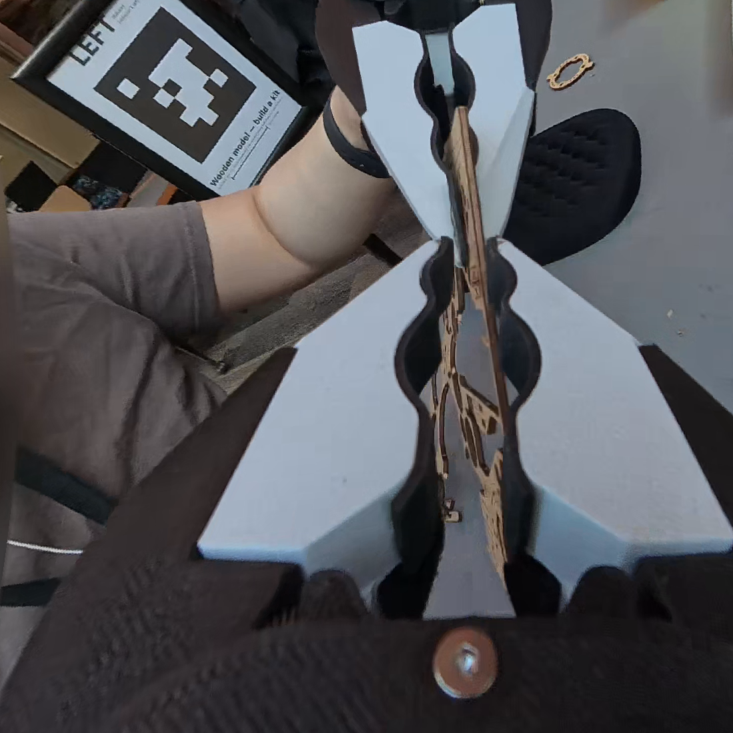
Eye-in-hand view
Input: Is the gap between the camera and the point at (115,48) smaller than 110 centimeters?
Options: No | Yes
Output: Yes
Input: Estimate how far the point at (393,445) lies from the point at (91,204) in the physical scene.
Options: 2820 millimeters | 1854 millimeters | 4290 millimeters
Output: 4290 millimeters
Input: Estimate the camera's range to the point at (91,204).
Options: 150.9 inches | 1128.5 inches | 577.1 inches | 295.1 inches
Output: 150.9 inches
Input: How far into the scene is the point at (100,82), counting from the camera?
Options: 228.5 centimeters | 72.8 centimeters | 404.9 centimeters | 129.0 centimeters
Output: 72.8 centimeters
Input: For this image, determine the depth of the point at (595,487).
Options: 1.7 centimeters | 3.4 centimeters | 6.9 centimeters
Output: 6.9 centimeters
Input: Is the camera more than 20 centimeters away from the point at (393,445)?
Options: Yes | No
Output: No
